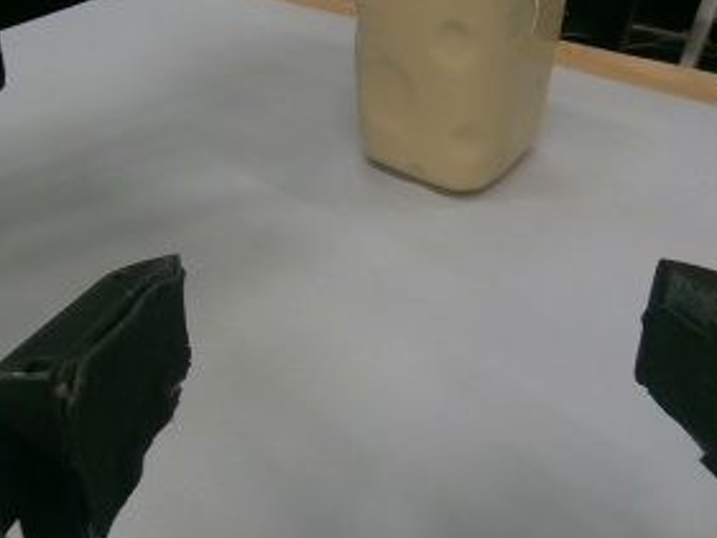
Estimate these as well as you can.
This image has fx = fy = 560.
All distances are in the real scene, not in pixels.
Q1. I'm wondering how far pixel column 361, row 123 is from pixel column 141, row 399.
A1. 9.6 inches

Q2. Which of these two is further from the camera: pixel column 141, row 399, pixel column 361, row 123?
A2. pixel column 361, row 123

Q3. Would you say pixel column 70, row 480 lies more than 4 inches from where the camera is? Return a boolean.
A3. false

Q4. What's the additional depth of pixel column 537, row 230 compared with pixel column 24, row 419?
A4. 8.2 inches

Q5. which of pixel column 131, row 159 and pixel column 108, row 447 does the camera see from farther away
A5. pixel column 131, row 159

